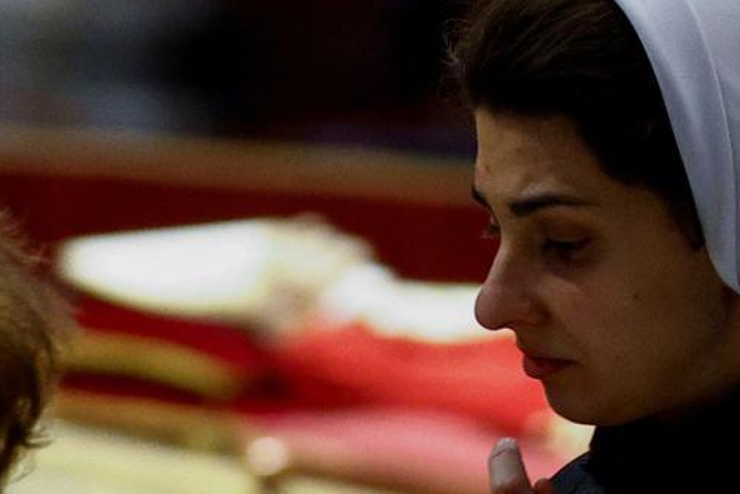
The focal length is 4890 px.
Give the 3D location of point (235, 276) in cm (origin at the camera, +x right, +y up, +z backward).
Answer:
(-30, -6, -1089)

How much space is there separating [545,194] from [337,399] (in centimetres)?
659

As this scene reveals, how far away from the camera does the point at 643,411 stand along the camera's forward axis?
3.25m

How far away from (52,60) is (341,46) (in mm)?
5018

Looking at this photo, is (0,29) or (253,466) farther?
(0,29)

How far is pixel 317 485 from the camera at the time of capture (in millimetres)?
8471

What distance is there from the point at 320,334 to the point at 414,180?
470cm

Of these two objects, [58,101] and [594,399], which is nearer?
[594,399]

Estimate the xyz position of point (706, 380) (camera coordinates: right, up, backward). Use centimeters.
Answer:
(22, -9, -323)

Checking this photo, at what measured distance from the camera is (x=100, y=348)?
400 inches

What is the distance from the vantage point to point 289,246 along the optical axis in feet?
36.5

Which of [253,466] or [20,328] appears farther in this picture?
[253,466]

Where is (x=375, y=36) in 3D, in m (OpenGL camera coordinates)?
(0.03, 1.24, -28.85)

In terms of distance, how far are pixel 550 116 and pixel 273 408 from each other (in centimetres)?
669

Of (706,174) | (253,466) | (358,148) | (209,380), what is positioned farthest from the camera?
(358,148)

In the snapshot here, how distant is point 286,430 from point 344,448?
2.56ft

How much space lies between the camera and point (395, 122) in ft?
87.7

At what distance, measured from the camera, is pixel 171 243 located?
37.5 feet

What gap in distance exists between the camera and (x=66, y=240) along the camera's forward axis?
16023 millimetres

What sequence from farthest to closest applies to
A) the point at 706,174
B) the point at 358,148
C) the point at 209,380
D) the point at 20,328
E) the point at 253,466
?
1. the point at 358,148
2. the point at 209,380
3. the point at 253,466
4. the point at 20,328
5. the point at 706,174

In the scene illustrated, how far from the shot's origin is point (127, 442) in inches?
384

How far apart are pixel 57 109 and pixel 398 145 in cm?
313

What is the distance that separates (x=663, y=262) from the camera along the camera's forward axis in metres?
3.19
